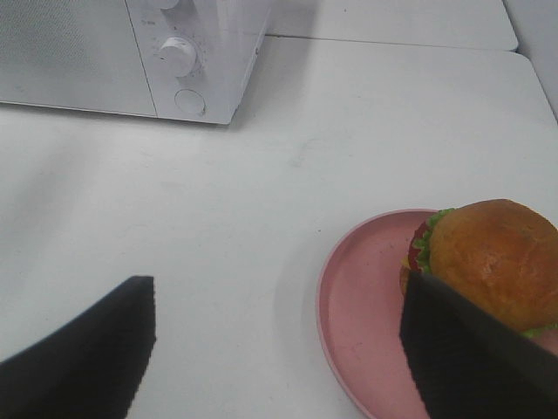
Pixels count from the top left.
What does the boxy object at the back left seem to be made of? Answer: It seems to be made of grey metal.
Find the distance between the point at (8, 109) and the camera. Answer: Close to 58.2 centimetres.
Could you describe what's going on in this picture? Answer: A burger sits on a pink plate on a white surface, partly cut off at the right edge. A grey boxy object with round knobs stands at the back left. Two dark, blurry gripper fingers reach in from the bottom.
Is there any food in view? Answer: Yes, there is a burger, though it might be a toy one.
